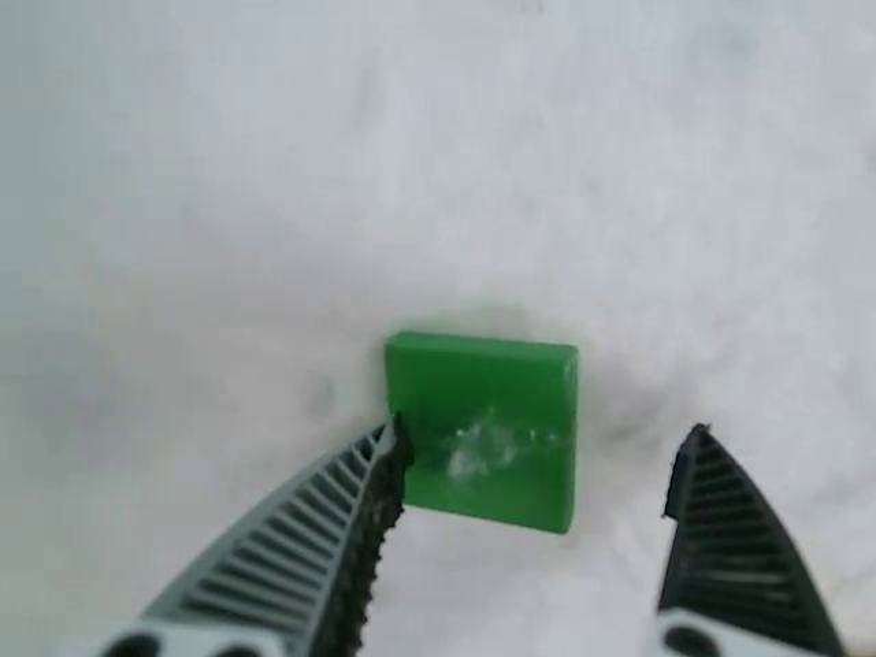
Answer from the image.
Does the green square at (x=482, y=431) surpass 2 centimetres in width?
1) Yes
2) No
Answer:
1)
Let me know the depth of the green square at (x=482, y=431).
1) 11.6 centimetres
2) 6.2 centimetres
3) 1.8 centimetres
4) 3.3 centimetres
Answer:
1)
